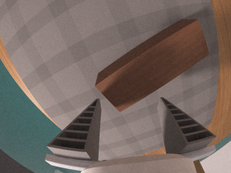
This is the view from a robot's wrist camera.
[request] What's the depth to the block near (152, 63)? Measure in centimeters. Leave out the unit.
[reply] 9.1
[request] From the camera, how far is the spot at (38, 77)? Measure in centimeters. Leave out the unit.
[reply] 12.3
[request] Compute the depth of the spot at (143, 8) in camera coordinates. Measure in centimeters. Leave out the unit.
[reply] 9.3
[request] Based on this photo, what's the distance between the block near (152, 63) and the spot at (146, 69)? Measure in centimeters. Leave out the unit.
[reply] 0.7
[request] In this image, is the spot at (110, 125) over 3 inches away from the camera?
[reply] yes
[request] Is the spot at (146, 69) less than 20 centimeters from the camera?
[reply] yes
